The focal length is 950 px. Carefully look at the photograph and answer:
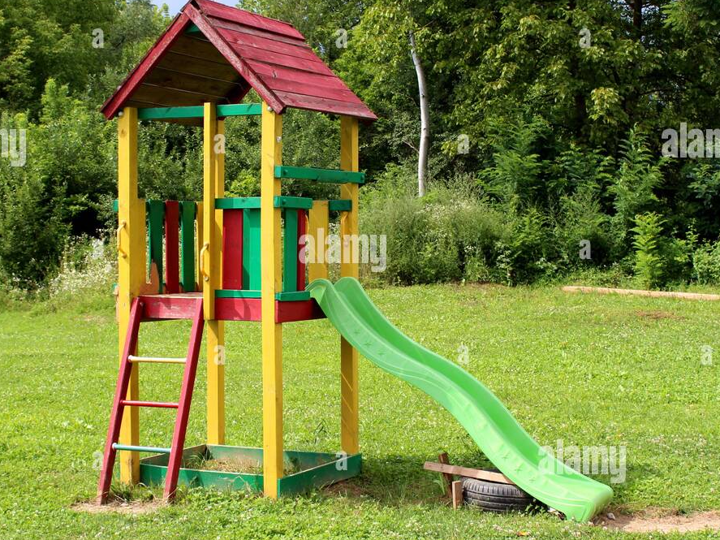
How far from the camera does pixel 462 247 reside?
22.4m

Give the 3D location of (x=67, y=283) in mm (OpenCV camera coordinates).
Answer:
(-6477, 306, 20929)

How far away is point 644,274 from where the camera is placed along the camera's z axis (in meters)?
20.9

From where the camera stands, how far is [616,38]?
24.9 metres

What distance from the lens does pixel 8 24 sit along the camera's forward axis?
123ft

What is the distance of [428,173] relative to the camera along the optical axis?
31.2 m

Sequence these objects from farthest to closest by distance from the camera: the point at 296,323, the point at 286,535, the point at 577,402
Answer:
the point at 296,323 > the point at 577,402 > the point at 286,535

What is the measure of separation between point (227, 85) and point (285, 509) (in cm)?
409

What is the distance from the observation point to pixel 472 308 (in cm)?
1834

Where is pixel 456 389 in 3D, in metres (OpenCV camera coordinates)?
(0.75, 0.93, 7.37)

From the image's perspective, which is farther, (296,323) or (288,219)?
(296,323)

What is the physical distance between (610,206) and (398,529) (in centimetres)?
1962

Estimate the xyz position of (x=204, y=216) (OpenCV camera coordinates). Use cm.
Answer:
(-126, -43, 768)

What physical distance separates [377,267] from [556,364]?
29.9 ft

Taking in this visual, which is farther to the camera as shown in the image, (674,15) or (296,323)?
(674,15)

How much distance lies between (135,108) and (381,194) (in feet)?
55.4

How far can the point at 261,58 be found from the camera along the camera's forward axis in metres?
7.58

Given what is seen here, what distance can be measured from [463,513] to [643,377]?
617 cm

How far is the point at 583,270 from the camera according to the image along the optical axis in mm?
22103

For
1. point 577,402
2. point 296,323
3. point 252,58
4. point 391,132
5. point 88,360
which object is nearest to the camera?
point 252,58

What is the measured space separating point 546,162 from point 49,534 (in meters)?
19.9

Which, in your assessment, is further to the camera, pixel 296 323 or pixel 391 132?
pixel 391 132

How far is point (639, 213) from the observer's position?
22.7 metres
